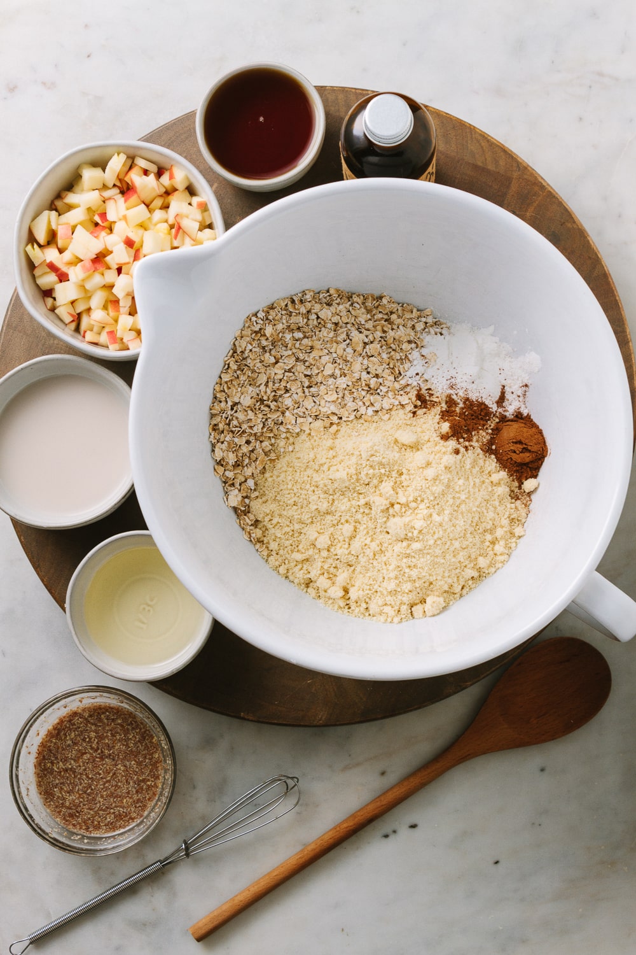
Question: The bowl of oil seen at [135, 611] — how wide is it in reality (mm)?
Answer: It measures about 85mm.

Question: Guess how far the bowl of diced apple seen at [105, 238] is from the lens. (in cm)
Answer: I'd estimate 51.2cm.

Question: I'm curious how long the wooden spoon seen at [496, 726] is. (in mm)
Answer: 310mm, roughly.

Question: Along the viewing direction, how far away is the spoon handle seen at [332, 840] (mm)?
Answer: About 577mm from the camera.

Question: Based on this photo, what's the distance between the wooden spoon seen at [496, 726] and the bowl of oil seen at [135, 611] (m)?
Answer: I'd say 0.235m.

